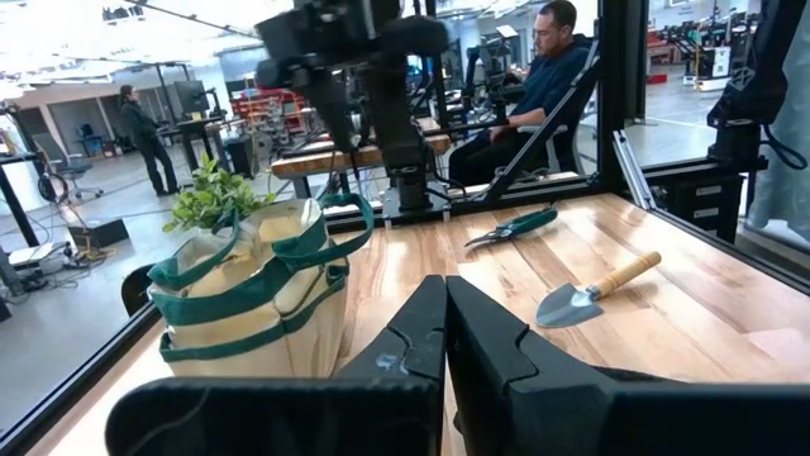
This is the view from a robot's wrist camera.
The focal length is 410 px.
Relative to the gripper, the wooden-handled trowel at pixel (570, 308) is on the right.
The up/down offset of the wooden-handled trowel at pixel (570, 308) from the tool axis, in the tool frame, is 0.181 m down.
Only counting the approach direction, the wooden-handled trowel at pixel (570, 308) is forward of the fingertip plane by 0.302 m.
